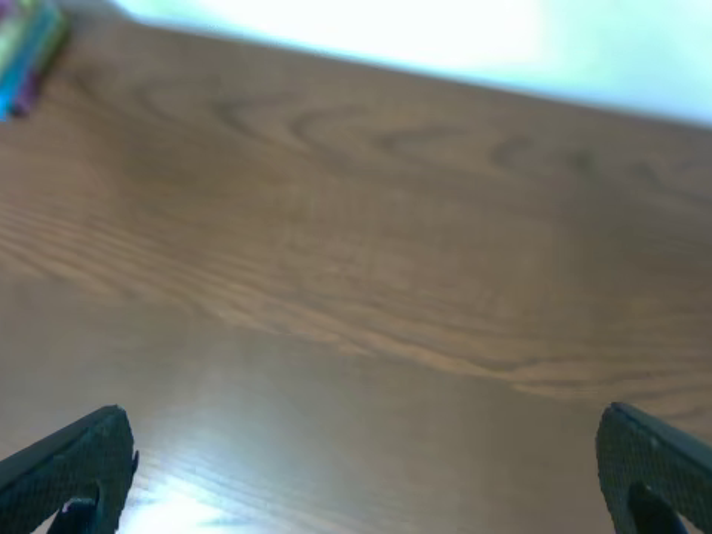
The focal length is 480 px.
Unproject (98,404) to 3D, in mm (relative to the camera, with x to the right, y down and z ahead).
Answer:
(-270, 144, 504)

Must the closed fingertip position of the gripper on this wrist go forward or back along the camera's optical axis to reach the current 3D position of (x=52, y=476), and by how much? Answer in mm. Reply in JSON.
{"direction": "back", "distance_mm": 23}

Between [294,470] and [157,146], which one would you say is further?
[157,146]

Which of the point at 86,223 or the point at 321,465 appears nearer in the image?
the point at 321,465

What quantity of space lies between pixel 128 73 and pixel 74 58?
0.259 feet

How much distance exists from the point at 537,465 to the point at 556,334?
13.4 centimetres

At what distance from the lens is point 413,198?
0.558 meters

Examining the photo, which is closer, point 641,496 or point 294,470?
point 641,496

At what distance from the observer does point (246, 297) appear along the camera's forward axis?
0.531m

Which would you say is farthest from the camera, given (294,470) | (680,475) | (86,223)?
(86,223)

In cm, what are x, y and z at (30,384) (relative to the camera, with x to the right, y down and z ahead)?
(-34.7, 12.6, 51.1)

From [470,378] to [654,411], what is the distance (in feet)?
0.617

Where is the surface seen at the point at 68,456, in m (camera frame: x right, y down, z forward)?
(-0.045, 0.030, 0.075)

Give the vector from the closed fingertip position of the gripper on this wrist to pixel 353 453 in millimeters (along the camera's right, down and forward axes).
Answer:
(-2, 153, 389)

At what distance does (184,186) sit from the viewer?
0.570m

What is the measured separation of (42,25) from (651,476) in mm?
729

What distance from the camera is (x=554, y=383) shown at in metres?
0.496

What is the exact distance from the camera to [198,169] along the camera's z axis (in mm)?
576

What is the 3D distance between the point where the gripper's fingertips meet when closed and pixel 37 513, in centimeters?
5.3

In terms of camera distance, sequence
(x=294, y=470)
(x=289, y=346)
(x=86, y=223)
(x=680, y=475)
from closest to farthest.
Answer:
(x=680, y=475) → (x=294, y=470) → (x=289, y=346) → (x=86, y=223)

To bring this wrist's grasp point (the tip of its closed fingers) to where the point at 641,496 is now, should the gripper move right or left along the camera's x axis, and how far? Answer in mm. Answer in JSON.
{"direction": "right", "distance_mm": 49}

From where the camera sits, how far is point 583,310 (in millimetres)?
516

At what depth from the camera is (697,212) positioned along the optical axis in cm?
54.3

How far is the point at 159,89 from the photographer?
60.9 centimetres

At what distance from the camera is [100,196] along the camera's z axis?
0.569 meters

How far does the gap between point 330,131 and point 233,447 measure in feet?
1.223

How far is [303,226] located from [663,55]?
1.401ft
